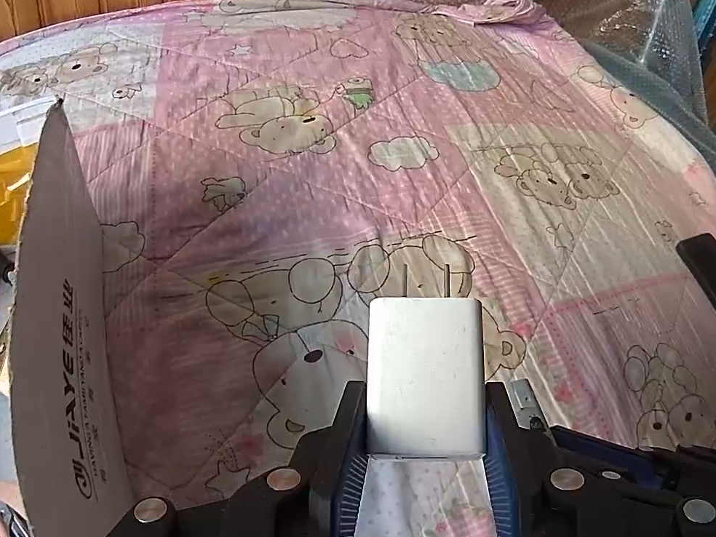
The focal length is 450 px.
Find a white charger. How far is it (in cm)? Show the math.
Location: (426, 355)
Opposite edges: (426, 297), (426, 458)
Size in the image = 458 - 297 = 161 px
Physical size: about 4.1 cm
Distance = focal length * physical size / size in the image = 450 * 4.1 / 161 = 11.5 cm
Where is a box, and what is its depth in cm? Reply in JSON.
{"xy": [58, 401], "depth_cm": 13.2}
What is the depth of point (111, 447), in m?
0.180
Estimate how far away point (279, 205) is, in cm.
32.3
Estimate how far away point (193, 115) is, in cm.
35.7
